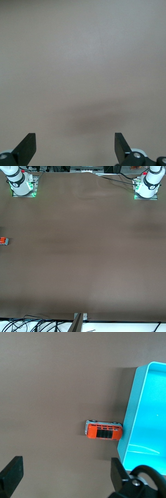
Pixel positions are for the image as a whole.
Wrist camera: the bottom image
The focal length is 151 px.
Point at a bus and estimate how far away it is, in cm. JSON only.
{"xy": [104, 430], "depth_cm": 47.3}
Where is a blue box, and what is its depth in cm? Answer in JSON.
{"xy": [163, 424], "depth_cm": 52.6}
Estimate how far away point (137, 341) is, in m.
0.464
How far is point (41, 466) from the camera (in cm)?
55.8
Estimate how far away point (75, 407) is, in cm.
51.0
